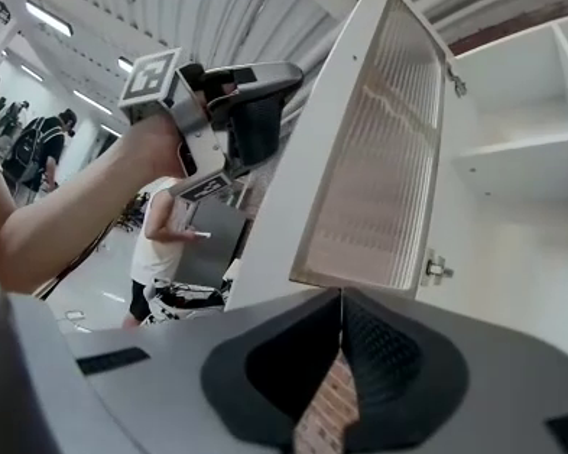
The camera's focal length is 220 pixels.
(1) I need to know: is the hinge at x=437, y=271 nearer the camera than point x=255, y=48 is?
a. Yes
b. No
Solution: a
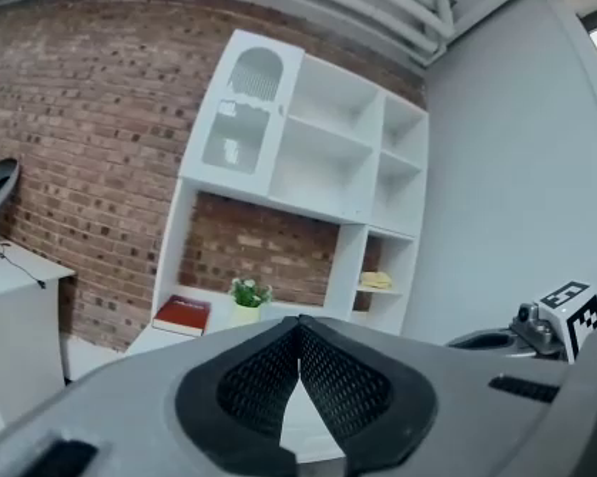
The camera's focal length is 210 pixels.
(2) I need to know: is the door at x=245, y=117 nearer the camera than point x=349, y=151 is?
a. Yes
b. No
Solution: a
